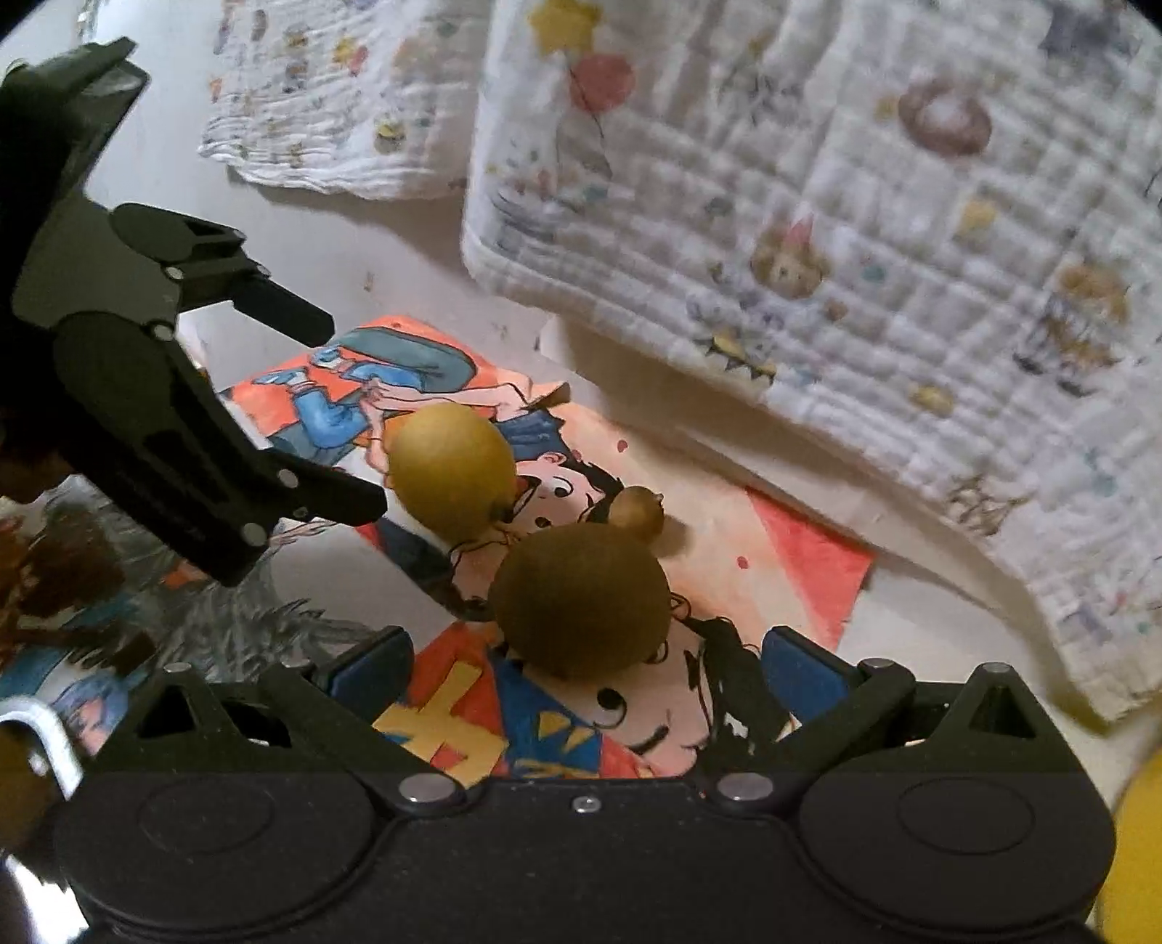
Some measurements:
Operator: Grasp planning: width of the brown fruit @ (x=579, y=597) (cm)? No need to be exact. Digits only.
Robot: 6
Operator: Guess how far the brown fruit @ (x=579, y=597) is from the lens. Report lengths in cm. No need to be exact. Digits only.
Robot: 18
